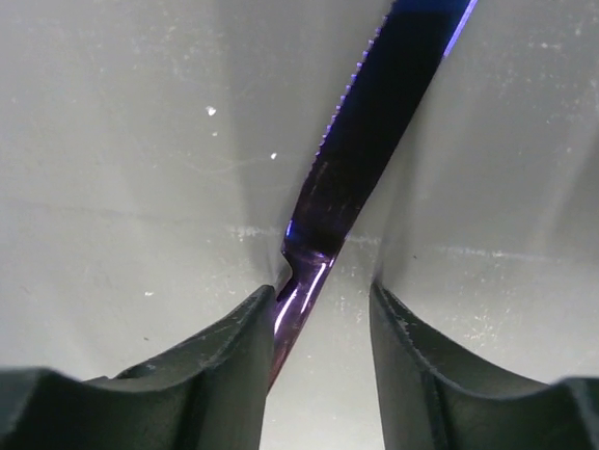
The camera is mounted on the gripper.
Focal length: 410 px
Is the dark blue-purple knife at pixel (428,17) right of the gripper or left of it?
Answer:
Right.
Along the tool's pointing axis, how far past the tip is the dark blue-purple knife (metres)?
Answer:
0.016 metres.
